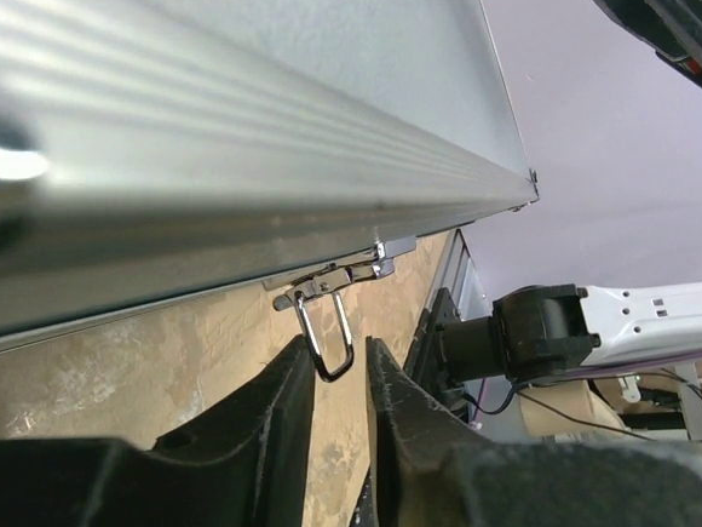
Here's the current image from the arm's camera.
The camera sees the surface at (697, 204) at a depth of 63.7 cm.
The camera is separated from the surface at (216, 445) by 7.1 cm.
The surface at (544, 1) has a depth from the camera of 59.2 cm.
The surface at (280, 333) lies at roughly 28.6 cm from the camera.
